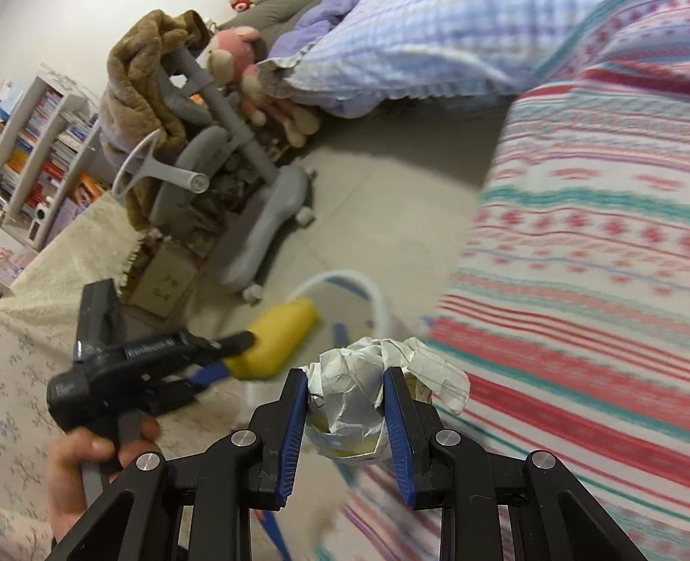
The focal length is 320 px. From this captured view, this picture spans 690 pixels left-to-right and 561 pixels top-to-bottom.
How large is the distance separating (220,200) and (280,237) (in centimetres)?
56.6

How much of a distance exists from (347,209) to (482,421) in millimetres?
888

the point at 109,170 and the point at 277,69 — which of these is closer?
the point at 277,69

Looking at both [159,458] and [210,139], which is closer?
[159,458]

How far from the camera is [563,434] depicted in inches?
4.71

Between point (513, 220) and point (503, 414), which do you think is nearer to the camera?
point (503, 414)

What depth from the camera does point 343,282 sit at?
1.089ft

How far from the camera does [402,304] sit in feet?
2.174

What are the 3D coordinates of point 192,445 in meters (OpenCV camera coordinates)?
(-0.323, 0.321, 0.558)

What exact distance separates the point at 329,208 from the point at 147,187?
0.600 metres

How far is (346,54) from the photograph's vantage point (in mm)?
670

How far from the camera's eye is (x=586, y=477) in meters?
0.100

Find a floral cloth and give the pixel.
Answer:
(26, 345)

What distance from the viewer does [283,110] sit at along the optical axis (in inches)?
50.03

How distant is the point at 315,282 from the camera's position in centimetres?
35.2

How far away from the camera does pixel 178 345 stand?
211 millimetres

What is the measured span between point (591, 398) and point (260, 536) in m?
0.626

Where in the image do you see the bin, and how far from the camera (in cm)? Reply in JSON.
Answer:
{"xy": [380, 302], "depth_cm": 26.4}

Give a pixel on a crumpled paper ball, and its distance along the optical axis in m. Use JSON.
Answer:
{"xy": [357, 388], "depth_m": 0.099}

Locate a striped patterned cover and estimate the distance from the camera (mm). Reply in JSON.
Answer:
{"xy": [581, 258], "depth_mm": 155}

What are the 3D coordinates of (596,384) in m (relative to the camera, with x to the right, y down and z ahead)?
(0.124, 0.046, 0.120)
